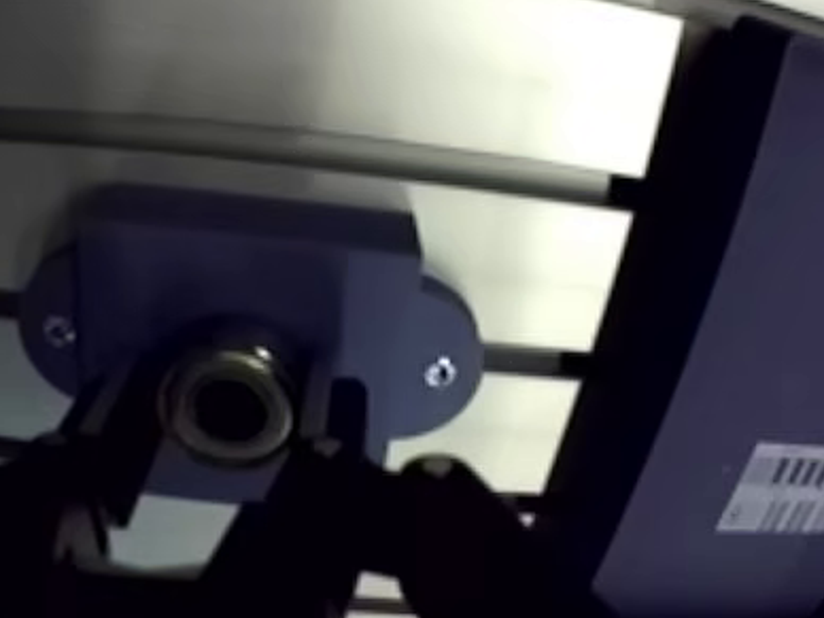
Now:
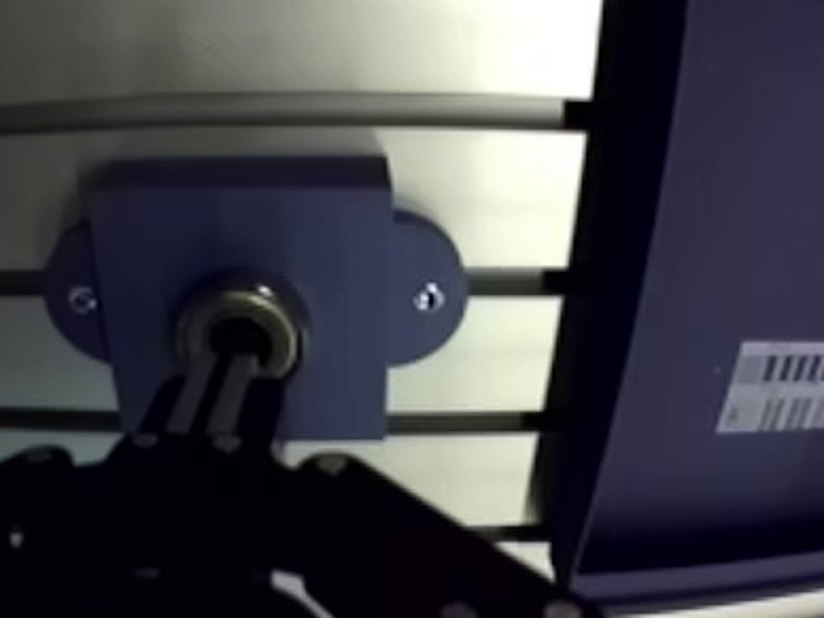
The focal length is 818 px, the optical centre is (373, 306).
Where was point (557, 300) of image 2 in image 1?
[575, 383]
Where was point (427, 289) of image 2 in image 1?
[440, 363]
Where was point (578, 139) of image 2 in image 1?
[622, 217]
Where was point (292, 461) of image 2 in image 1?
hidden
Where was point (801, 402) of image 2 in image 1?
[805, 505]
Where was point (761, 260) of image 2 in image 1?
[790, 362]
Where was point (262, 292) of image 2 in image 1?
[261, 355]
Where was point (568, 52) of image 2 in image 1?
[625, 123]
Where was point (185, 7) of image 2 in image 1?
[210, 23]
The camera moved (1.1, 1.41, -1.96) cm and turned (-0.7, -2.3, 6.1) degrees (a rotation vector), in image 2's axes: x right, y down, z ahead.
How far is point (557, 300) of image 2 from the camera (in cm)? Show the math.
Same point in image 1: (575, 383)
Lens distortion: small
Corrected for the turn = (575, 383) rotated by (0.7, 2.3, -6.1) degrees = (617, 350)
Disparity in x = 617 − 557 = 60 px
Pixels from centre = 617 − 373 = 244 px
Depth = (focal length × move right − pixels from centre × move ahead) ÷ disparity = (818 × 1.1 − 244 × (-1.96)) ÷ 60 = (899.8 − (-478.24)) ÷ 60 = 1378.04 ÷ 60 = 23.0 cm
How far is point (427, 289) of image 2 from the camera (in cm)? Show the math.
Same point in image 1: (440, 363)
Lens distortion: small
Corrected for the turn = (440, 363) rotated by (0.7, 2.3, -6.1) degrees = (478, 344)
Disparity in y = 344 − 289 = 55 px
Pixels from centre = 344 − 306 = 38 px
Depth = (focal length × move down − pixels from centre × move ahead) ÷ disparity = (818 × 1.41 − 38 × (-1.96)) ÷ 55 = (1153.38 − (-74.48)) ÷ 55 = 1227.86 ÷ 55 = 22.3 cm
